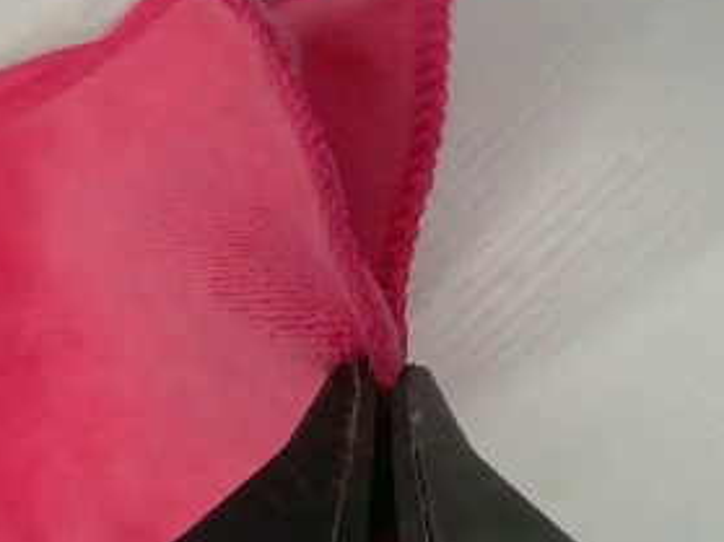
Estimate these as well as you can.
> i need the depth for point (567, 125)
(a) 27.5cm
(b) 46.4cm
a
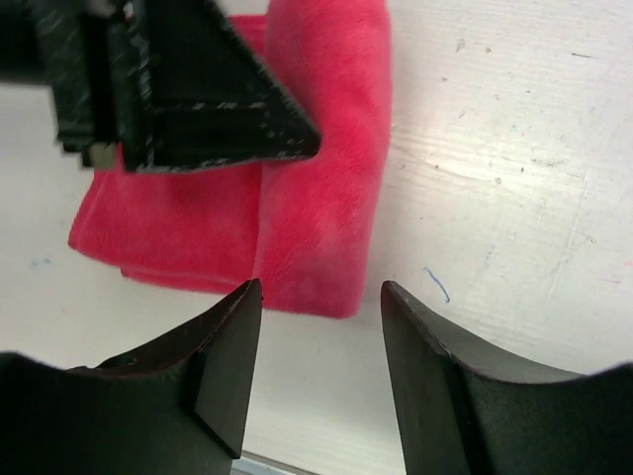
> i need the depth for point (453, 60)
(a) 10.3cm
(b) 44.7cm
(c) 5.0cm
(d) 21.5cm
d
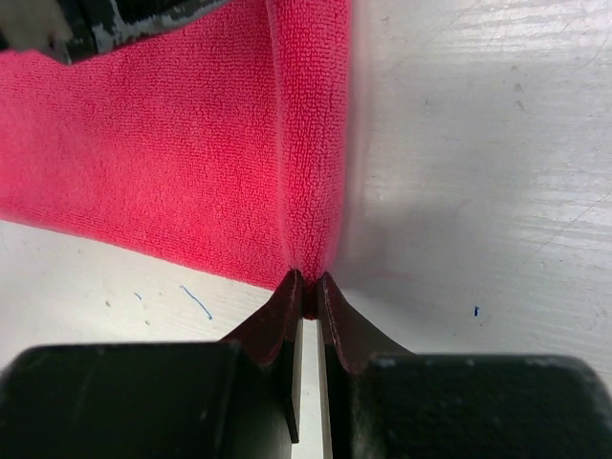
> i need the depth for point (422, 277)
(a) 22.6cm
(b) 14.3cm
b
